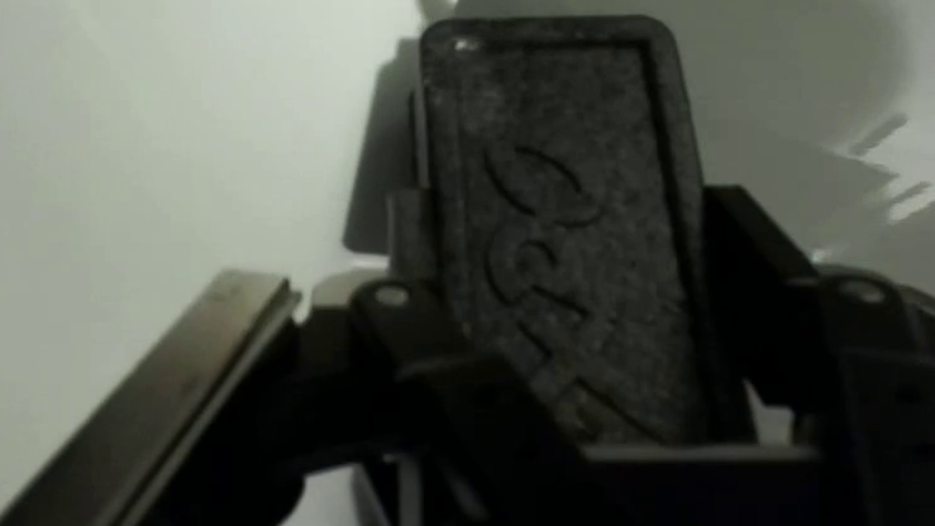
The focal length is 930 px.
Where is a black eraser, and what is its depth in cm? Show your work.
Position in the image: (566, 100)
Opposite edges: (438, 256), (701, 207)
Size in pixels = √((701 - 438)² + (256 - 207)²) = 268 px
Physical size ≈ 4.4 cm
Depth = focal length · physical size / size in pixels = 930 · 4.4 / 268 = 15.3 cm
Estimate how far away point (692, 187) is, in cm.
15.4
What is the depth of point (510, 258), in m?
0.146
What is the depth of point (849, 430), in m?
0.091
